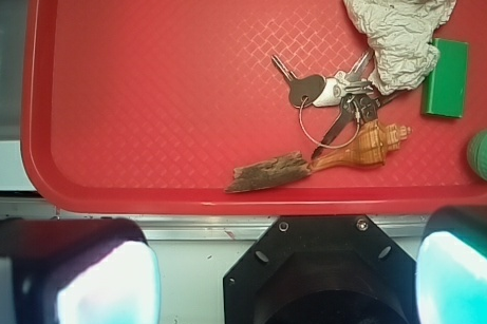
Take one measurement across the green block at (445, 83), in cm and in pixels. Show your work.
Actual span ~ 6.5 cm
Endpoints: (442, 116), (450, 40)
Span in pixels = sqrt((450 - 442)**2 + (116 - 40)**2) = 76 px
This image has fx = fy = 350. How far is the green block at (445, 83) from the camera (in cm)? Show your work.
Distance from the camera = focal length * actual span / span in pixels = 350 * 6.5 / 76 = 29.9 cm
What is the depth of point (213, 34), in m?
0.310
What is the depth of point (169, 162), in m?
0.302
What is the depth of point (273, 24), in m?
0.311
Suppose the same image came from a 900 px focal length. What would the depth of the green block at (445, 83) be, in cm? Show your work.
Distance from the camera = focal length * actual span / span in pixels = 900 * 6.5 / 76 = 77.0 cm
